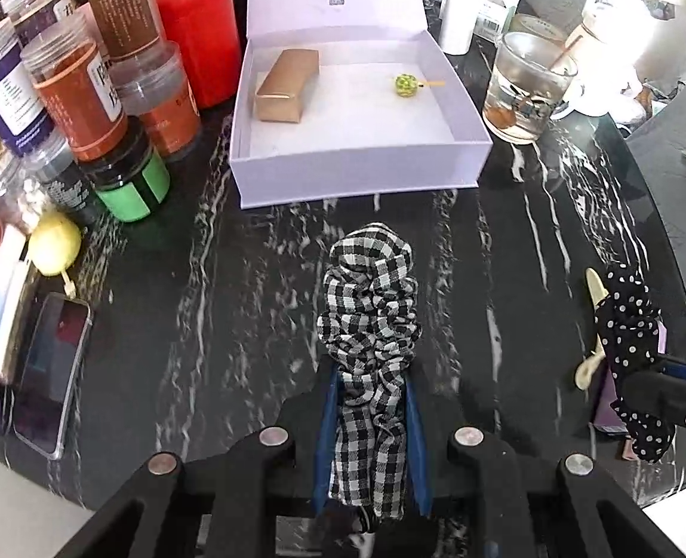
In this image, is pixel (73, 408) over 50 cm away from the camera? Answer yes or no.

no

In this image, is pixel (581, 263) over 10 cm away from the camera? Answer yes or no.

yes

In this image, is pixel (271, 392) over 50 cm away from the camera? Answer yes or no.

no

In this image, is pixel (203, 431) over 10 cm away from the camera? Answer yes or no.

yes

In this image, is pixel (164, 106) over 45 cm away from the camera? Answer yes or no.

no

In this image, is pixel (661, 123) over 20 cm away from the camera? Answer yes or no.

yes

